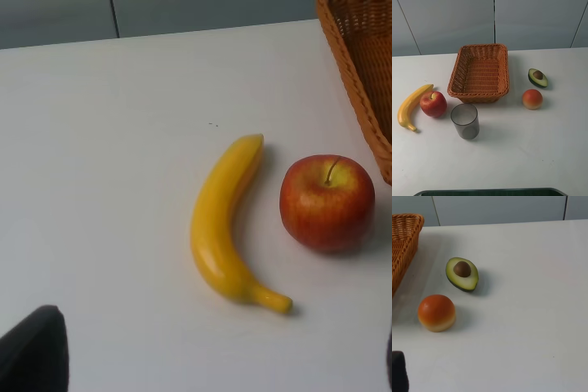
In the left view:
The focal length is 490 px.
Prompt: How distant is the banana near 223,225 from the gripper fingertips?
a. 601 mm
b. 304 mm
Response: b. 304 mm

